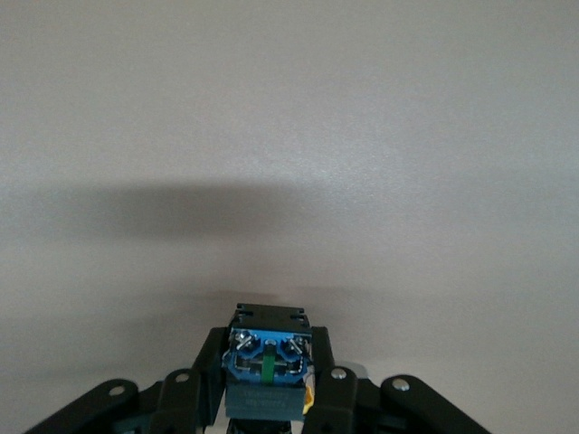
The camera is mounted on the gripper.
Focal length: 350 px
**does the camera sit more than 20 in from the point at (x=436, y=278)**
no

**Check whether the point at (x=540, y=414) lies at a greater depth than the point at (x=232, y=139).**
yes

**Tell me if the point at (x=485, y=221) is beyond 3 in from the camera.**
yes

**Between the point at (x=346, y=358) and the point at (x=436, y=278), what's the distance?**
2.7 in

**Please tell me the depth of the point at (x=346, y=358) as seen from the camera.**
7.9 in

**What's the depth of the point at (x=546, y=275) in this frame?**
8.1 in

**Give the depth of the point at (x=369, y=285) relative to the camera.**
7.8 in

